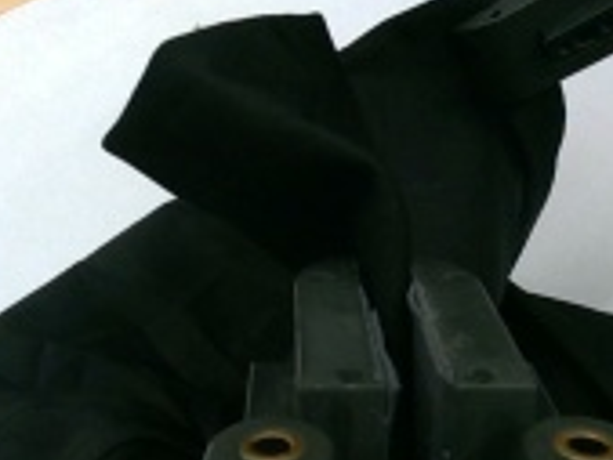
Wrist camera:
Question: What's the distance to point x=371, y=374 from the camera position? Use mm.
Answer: 83

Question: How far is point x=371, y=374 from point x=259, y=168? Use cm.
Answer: 5.5

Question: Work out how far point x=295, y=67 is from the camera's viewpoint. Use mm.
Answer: 136

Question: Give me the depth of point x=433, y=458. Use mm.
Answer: 81

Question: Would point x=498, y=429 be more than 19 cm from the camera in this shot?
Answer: No.

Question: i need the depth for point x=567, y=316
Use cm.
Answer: 26.7

